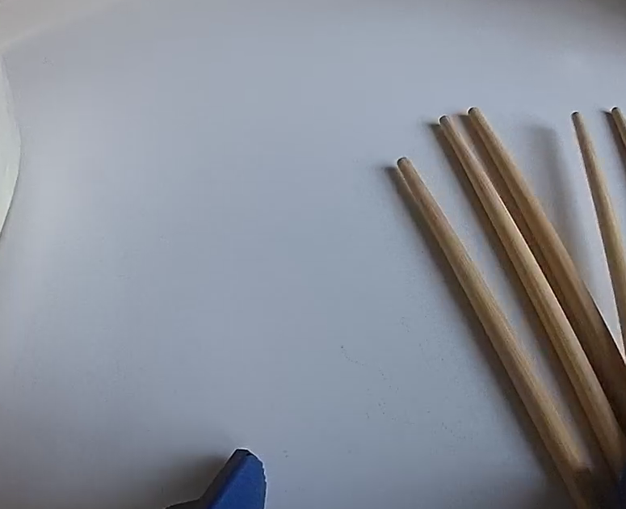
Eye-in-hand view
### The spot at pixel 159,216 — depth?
0.176m

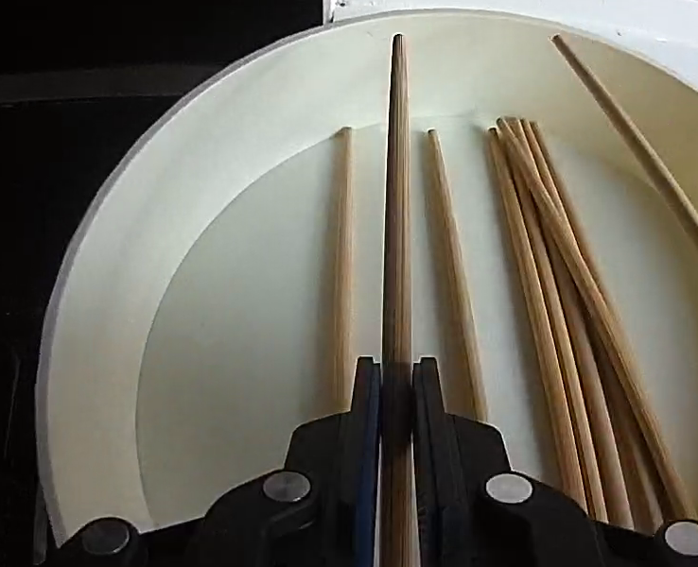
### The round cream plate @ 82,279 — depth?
0.166m

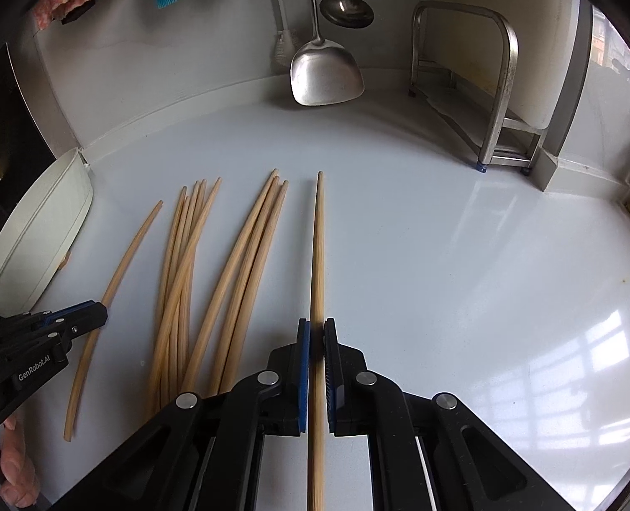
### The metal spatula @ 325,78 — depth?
0.274m

